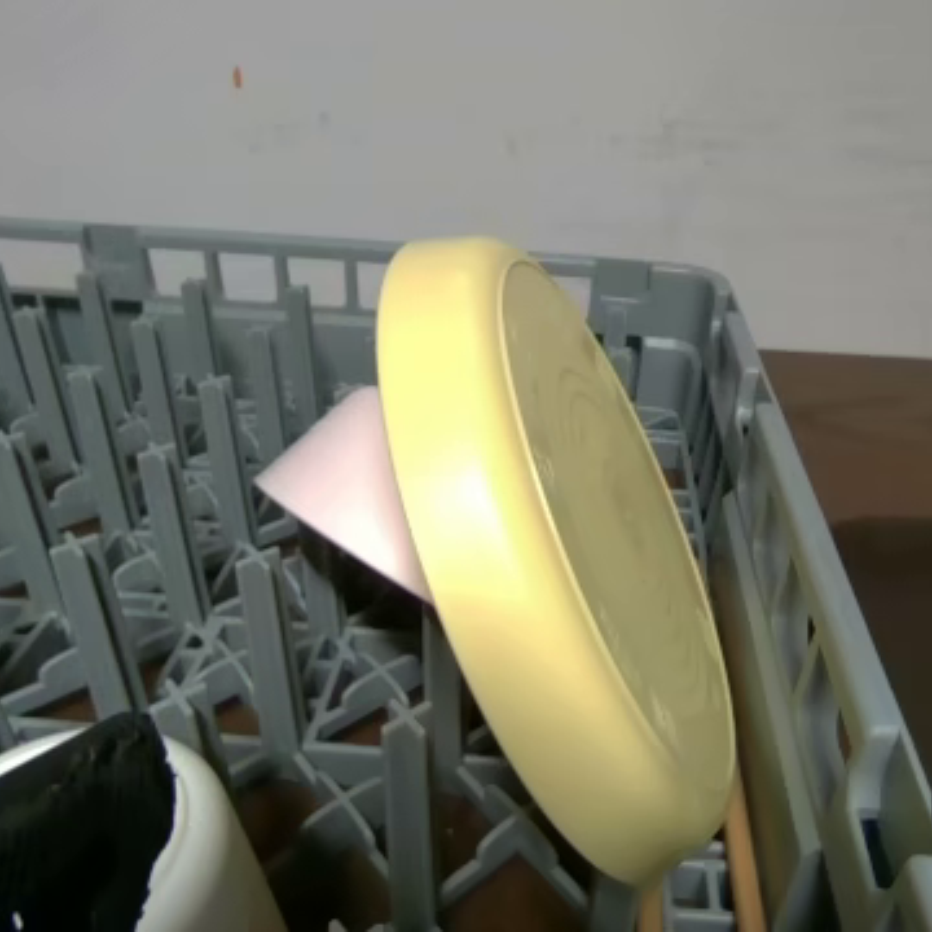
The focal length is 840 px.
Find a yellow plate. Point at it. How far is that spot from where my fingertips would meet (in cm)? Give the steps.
Where the fingertips would meet: at (536, 765), depth ~ 9.5 cm
Yellow plate: at (542, 513), depth ~ 16.5 cm
Ahead = object depth - fingertip depth = 16.5 - 9.5 = 7.0 cm
Right of the fingertips ~ 0.0 cm
Down from the fingertips ~ -2.5 cm
Distance = sqrt(ahead**2 + right**2 + down**2) = sqrt(7.0**2 + 0.0**2 + (-2.5)**2) = 7.4 cm
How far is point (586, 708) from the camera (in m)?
0.160
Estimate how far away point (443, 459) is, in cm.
16.2
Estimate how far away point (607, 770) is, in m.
0.163
